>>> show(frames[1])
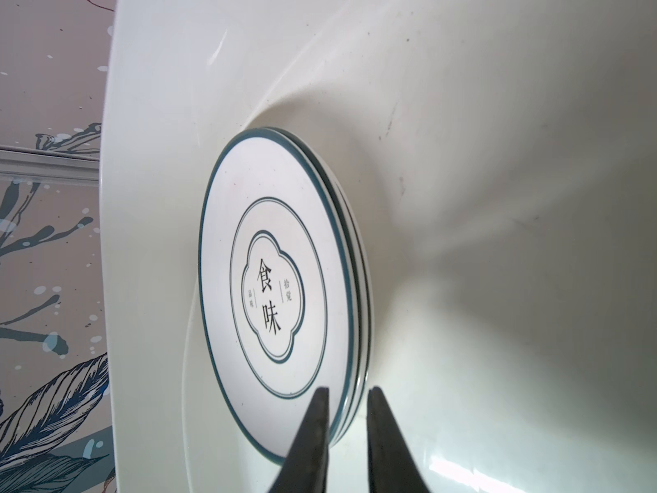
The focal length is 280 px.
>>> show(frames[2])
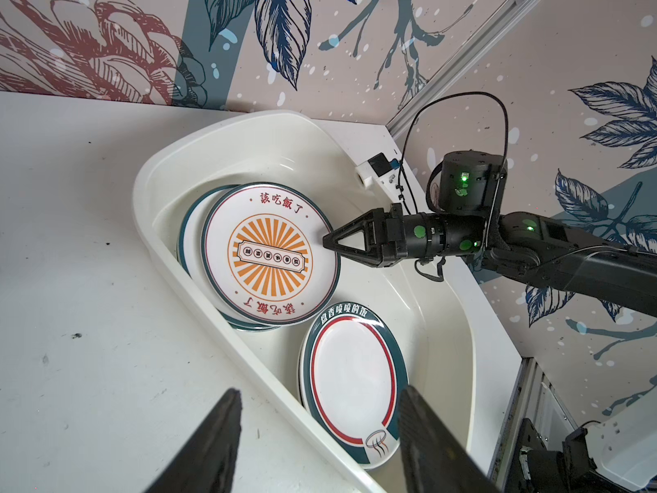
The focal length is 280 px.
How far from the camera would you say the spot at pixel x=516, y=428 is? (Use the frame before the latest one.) As far as I can tell, the spot at pixel x=516, y=428 is 9.2 cm from the camera.
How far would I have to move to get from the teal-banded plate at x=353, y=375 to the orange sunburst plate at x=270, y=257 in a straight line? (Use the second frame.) The 3D distance between the teal-banded plate at x=353, y=375 and the orange sunburst plate at x=270, y=257 comes to 19.1 cm.
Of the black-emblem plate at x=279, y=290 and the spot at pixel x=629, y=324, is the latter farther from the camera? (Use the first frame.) no
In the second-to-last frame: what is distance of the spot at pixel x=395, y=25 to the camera From where the picture was taken, the spot at pixel x=395, y=25 is about 11.1 cm away.
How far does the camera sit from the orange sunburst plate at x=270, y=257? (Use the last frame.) The range from the camera to the orange sunburst plate at x=270, y=257 is 36.4 cm.
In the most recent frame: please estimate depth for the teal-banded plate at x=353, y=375 The teal-banded plate at x=353, y=375 lies at roughly 38.7 cm from the camera.
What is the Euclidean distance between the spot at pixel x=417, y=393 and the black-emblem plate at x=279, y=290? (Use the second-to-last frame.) The vector from the spot at pixel x=417, y=393 to the black-emblem plate at x=279, y=290 has a length of 9.2 cm.
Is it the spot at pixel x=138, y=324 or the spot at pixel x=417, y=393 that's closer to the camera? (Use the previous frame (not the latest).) Between the spot at pixel x=417, y=393 and the spot at pixel x=138, y=324, the nearer to the camera turns out to be the spot at pixel x=417, y=393.
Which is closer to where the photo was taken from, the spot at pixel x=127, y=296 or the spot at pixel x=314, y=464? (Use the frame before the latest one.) In the depth comparison of the spot at pixel x=127, y=296 and the spot at pixel x=314, y=464, the closer one is the spot at pixel x=314, y=464.
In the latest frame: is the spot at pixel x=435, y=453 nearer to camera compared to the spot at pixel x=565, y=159 yes
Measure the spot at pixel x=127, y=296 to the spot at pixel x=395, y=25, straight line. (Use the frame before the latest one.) The actual distance between the spot at pixel x=127, y=296 and the spot at pixel x=395, y=25 is close to 24.4 cm.
